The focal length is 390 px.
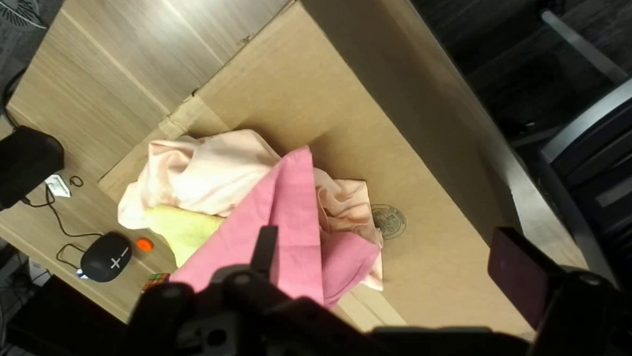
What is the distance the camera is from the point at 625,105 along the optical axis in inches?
29.58

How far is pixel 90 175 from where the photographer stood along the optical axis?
895 millimetres

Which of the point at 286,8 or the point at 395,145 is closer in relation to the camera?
the point at 286,8

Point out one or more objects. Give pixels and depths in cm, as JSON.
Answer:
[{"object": "round stamp", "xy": [390, 222], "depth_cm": 42.7}, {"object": "small black speaker", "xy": [106, 257], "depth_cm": 93.9}]

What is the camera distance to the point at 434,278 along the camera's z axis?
46.1 cm

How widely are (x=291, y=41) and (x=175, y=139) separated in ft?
0.560

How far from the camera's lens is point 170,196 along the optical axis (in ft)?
1.333

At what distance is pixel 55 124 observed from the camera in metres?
0.828

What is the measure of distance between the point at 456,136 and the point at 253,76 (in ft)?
1.002

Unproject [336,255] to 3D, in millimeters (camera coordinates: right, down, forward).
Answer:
(19, 71, 358)

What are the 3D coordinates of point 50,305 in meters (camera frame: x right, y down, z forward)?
(-1.487, 0.711, 2.179)

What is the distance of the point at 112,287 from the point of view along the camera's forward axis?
1159mm

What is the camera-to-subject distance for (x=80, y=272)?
0.946m

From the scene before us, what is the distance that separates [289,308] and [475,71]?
1360 mm

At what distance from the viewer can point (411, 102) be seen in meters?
0.442

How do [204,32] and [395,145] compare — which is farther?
[204,32]

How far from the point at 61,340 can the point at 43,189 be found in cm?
158.4

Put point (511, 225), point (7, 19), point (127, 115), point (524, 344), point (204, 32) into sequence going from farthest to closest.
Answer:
point (7, 19) > point (127, 115) > point (204, 32) > point (511, 225) > point (524, 344)
